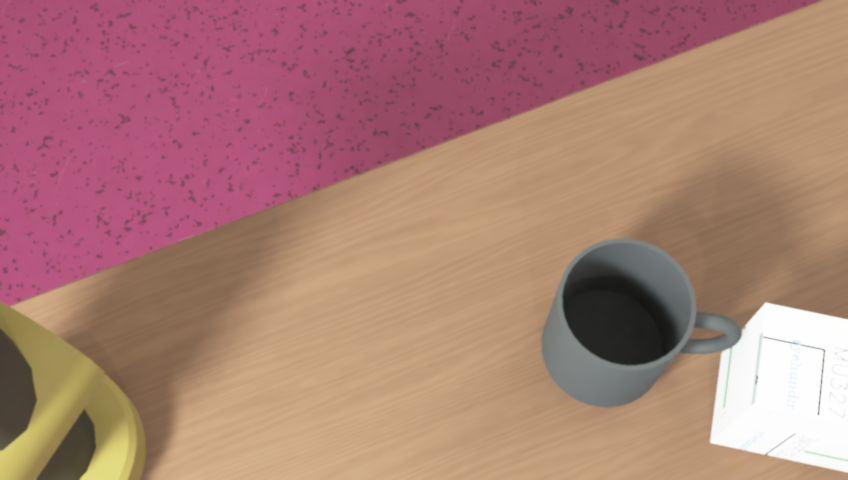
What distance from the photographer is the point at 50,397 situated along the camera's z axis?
23.52 inches

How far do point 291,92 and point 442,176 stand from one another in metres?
0.988

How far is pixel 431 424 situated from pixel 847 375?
0.258 meters

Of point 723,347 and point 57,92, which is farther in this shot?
point 57,92

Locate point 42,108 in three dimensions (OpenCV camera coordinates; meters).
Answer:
(-0.577, -0.199, 1.753)

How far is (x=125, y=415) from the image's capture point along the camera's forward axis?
2.360 feet

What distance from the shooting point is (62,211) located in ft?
5.549

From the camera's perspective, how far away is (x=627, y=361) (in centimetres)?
76.7

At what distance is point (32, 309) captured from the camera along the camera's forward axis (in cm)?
78.1

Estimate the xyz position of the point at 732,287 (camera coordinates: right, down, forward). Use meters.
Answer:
(0.211, 0.032, 0.792)

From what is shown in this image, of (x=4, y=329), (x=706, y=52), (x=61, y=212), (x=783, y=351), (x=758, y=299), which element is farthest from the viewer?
(x=61, y=212)

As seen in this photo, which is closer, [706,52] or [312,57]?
[706,52]

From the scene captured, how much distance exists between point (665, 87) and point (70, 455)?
482mm

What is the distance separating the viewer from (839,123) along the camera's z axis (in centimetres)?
83.9

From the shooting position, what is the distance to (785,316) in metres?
0.674

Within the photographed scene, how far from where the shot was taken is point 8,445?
23.01 inches

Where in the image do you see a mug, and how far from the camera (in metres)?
(624,322), 0.777 metres

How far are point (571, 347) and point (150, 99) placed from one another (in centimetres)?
121.6
